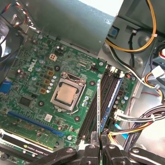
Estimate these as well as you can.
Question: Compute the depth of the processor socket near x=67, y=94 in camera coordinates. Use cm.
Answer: ~26.6 cm

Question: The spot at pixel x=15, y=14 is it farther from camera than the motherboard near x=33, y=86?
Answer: Nope

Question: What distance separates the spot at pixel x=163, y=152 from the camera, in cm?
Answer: ~28.5 cm

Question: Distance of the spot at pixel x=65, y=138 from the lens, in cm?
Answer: ~26.5 cm

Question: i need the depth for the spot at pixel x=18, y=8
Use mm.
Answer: ~222 mm

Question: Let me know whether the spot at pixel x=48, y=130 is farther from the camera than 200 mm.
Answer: Yep

